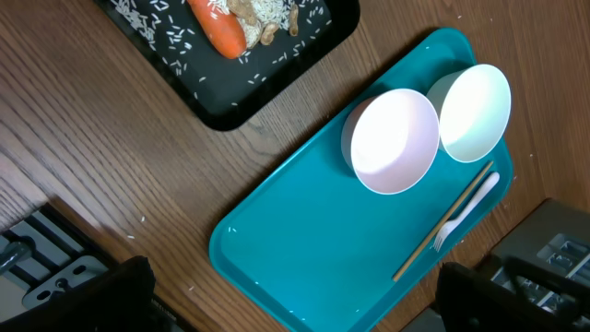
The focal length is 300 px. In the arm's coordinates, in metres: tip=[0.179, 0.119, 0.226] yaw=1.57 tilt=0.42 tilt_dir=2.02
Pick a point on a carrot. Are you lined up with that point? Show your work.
Carrot: pixel (222, 29)
Where the gripper would land: (208, 139)
Error right in the picture ≈ 0.015 m
Error up in the picture ≈ 0.102 m
Picture right, in the arm's axes = (cos(yaw), sin(yaw)) = (cos(1.57), sin(1.57)) = (0.001, 1.000)
Picture up, in the arm's axes = (-sin(yaw), cos(yaw)) = (-1.000, 0.001)
Move = error right · picture right + error up · picture up = 0.015 · (0.001, 1.000) + 0.102 · (-1.000, 0.001) = (-0.102, 0.015) m
New position = tip + move = (0.179, 0.119) + (-0.102, 0.015) = (0.077, 0.134) m
Length of the move = √((-0.102)² + 0.015²) = 0.103 m
Lined up (within 0.02 m)? 0.103 ≥ 0.02, so no
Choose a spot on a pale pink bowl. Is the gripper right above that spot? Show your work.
Pale pink bowl: pixel (390, 133)
Where the gripper would land: (208, 139)
Error right in the picture ≈ 0.214 m
Error up in the picture ≈ -0.002 m
Picture right, in the arm's axes = (cos(yaw), sin(yaw)) = (cos(1.57), sin(1.57)) = (0.001, 1.000)
Picture up, in the arm's axes = (-sin(yaw), cos(yaw)) = (-1.000, 0.001)
Move = error right · picture right + error up · picture up = 0.214 · (0.001, 1.000) + (-0.002) · (-1.000, 0.001) = (0.002, 0.214) m
New position = tip + move = (0.179, 0.119) + (0.002, 0.214) = (0.181, 0.333) m
Length of the move = √(0.002² + 0.214²) = 0.214 m
Lined up (within 0.02 m)? 0.214 ≥ 0.02, so no
